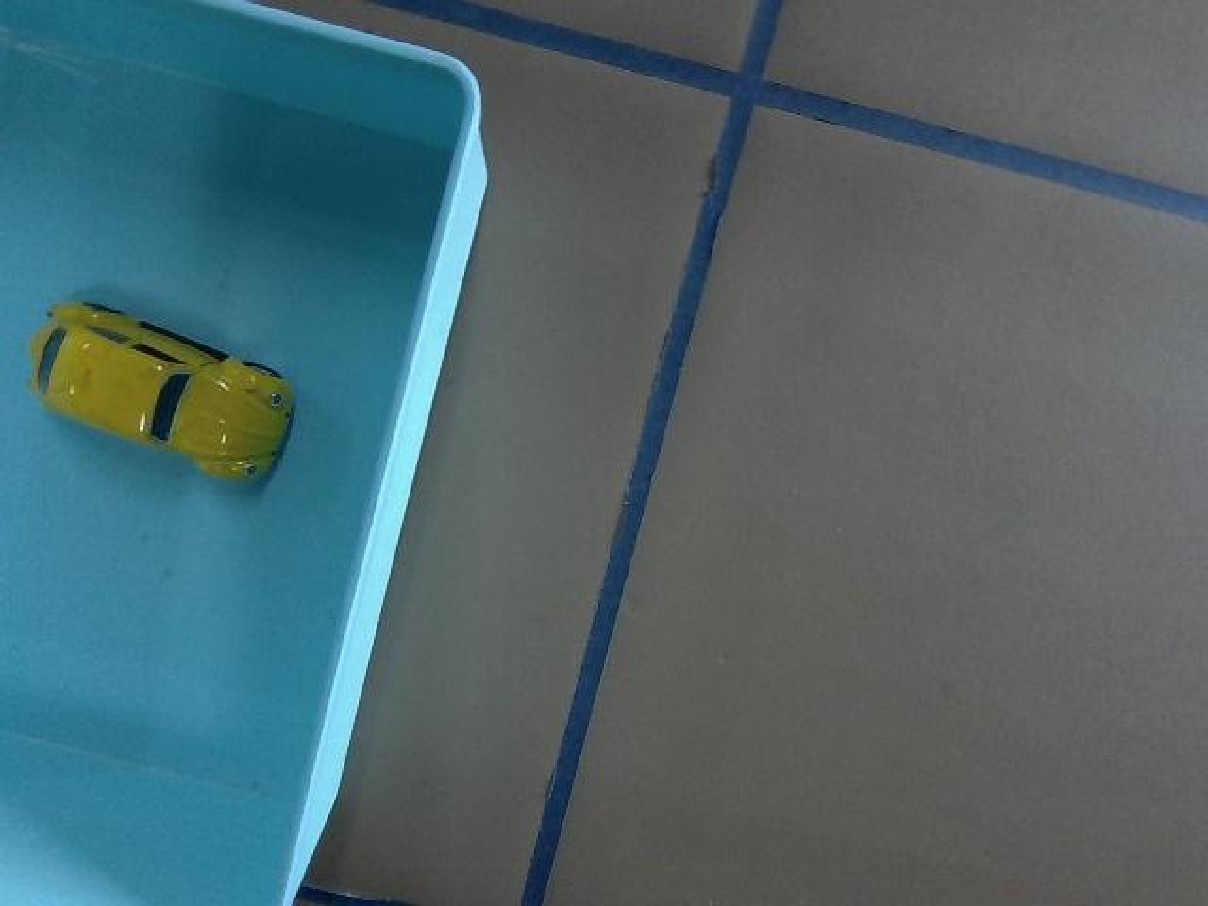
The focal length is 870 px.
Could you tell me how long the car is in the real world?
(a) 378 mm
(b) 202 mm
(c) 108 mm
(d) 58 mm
c
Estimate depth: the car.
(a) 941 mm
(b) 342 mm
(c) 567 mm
b
